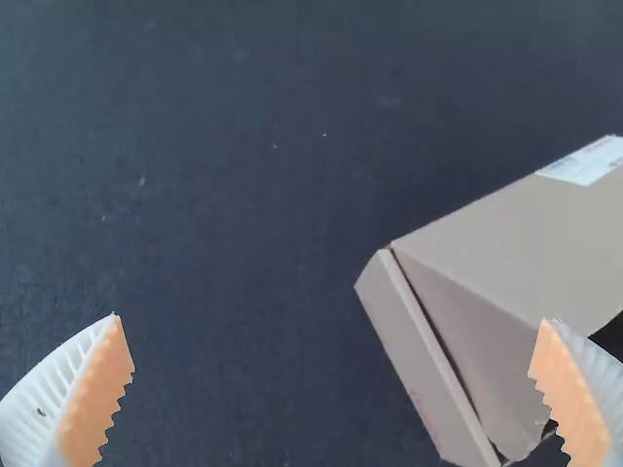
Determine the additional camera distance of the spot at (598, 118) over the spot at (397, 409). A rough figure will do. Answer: About 8 centimetres.
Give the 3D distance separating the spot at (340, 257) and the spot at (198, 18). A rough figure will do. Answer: About 22 centimetres.
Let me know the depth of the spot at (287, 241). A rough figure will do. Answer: About 34 centimetres.
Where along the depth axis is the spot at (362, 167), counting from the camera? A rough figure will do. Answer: About 36 centimetres.
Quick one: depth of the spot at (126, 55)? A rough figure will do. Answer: About 37 centimetres.
